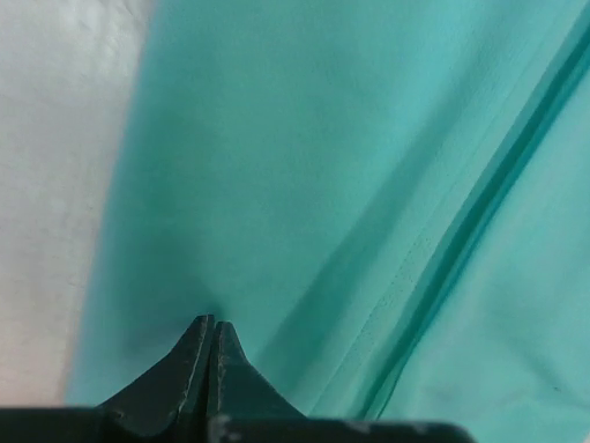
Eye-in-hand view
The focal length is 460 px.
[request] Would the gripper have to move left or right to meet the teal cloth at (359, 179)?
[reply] Pretty sure it's right.
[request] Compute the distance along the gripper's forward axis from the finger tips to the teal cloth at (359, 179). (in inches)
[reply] Roughly 1.2in ahead of the tips.
